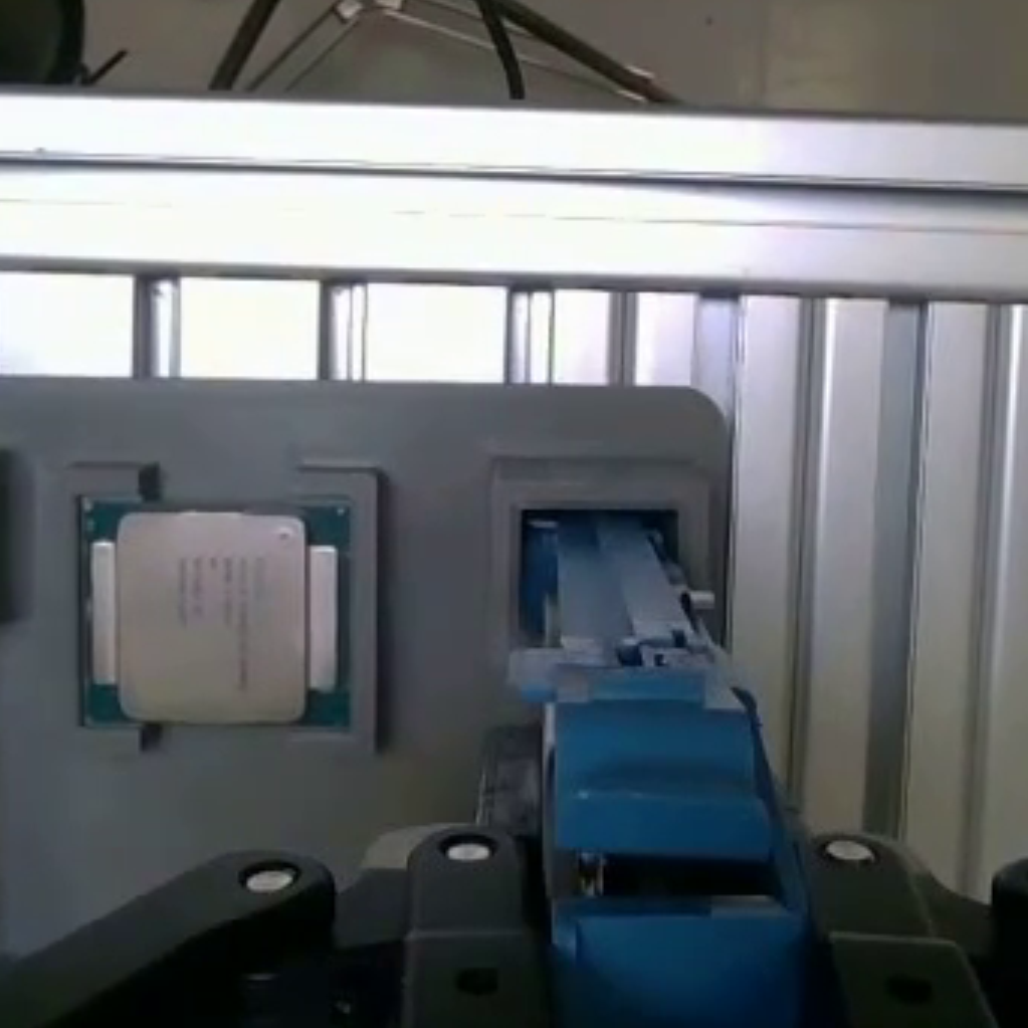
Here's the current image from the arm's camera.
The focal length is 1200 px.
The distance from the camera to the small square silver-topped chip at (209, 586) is 23 centimeters.
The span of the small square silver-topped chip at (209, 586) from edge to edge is 4 centimeters.
